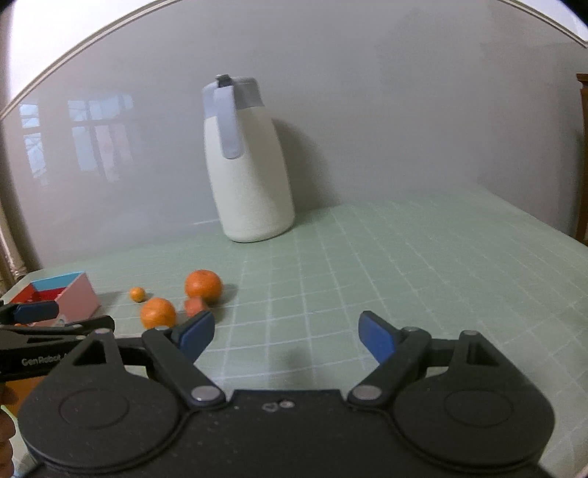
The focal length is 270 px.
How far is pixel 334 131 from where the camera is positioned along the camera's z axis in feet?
1.611

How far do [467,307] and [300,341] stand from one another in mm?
157

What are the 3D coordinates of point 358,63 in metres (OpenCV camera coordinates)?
(0.133, -0.369, 0.432)

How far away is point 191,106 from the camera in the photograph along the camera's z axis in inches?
18.33

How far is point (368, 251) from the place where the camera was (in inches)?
13.71

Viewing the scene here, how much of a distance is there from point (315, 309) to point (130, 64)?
0.613 m

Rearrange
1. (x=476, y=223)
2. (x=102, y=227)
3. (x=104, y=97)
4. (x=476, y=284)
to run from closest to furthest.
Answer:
(x=476, y=284)
(x=476, y=223)
(x=104, y=97)
(x=102, y=227)

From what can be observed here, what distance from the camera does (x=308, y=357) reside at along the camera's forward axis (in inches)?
8.17

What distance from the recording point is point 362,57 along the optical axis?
16.80 inches

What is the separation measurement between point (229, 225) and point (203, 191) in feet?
0.493

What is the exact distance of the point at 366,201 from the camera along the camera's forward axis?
530mm

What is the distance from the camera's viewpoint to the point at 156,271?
1.346 ft

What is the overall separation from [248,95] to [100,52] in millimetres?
447

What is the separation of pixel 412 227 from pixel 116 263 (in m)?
0.556

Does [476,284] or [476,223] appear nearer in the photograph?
[476,284]

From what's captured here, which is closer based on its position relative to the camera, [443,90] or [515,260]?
[515,260]

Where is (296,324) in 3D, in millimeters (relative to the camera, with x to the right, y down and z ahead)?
(6, 68, 248)

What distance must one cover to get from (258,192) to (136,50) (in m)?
0.451

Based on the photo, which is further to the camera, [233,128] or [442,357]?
[233,128]

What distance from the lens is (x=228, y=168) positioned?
392mm

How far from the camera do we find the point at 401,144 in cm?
49.7

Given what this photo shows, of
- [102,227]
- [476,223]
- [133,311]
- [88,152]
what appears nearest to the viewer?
[133,311]

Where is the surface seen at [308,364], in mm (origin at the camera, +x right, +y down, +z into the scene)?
(14, 88, 201)
